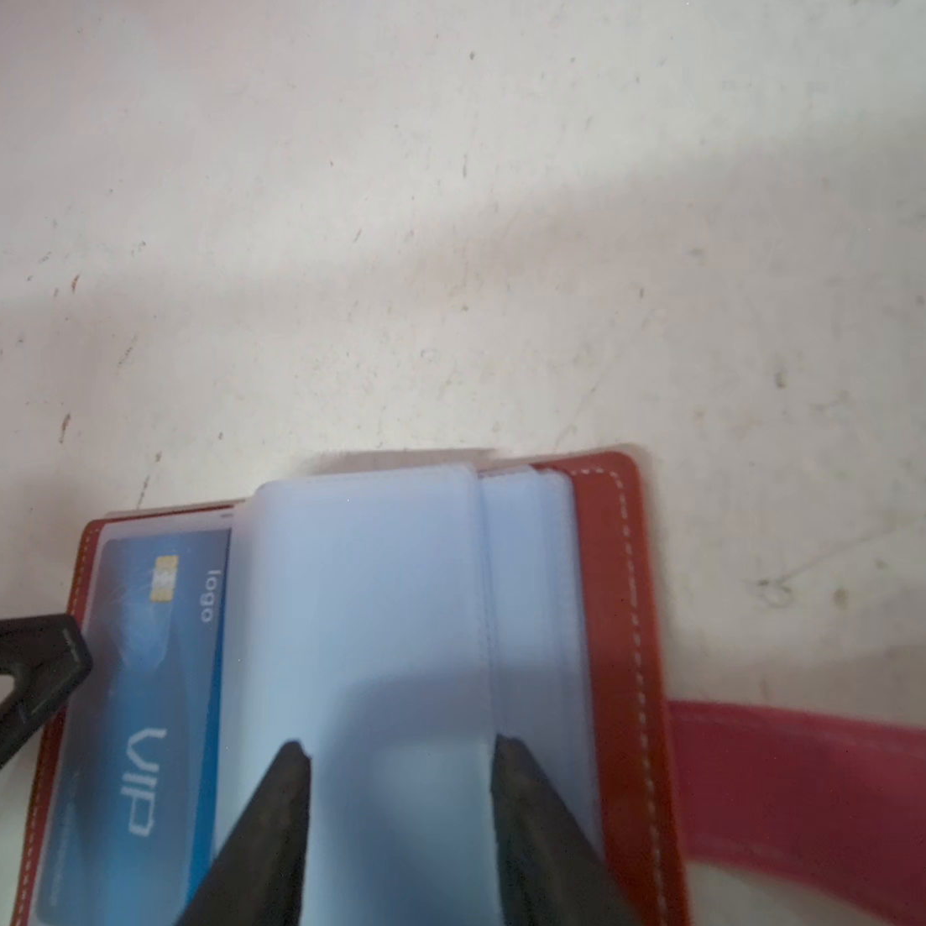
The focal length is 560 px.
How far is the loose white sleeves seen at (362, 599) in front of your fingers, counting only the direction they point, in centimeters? Approx. 2.1cm
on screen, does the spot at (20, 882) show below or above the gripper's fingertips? Below
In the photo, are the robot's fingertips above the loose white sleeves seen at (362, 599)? No
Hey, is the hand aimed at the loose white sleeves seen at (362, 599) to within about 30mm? Yes
